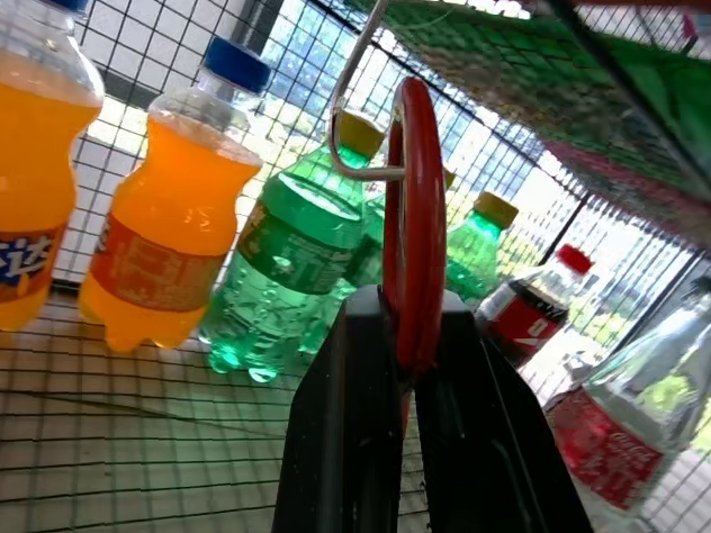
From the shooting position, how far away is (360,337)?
0.071 metres

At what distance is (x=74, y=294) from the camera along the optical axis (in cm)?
25.2

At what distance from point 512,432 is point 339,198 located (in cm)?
18.4

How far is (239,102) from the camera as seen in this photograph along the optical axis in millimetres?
210

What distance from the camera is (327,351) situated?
0.071 metres

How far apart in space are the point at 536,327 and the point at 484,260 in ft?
0.266

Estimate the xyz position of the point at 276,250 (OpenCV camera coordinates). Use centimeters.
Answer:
(-4.1, -0.8, 22.8)

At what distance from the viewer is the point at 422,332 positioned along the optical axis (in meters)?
0.064

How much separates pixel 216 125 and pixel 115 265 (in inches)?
3.24

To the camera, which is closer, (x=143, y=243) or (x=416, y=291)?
(x=416, y=291)

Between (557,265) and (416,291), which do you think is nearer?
(416,291)

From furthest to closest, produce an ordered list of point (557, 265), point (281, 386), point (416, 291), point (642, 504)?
1. point (557, 265)
2. point (281, 386)
3. point (642, 504)
4. point (416, 291)

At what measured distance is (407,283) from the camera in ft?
0.202

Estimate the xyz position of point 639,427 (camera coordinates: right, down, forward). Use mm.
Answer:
(123, 70, 191)

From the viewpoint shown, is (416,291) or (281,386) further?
(281,386)

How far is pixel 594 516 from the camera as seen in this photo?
0.650ft

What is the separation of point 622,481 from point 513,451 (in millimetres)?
180

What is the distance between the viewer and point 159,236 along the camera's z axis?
0.207 m

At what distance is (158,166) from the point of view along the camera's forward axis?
0.677 feet

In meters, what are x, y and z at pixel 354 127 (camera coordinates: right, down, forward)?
(0.000, -0.074, 0.237)

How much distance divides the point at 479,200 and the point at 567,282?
0.375 feet

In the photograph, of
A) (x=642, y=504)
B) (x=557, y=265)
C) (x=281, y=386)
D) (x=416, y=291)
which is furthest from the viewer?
(x=557, y=265)

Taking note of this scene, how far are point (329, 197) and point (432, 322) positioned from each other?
177 mm
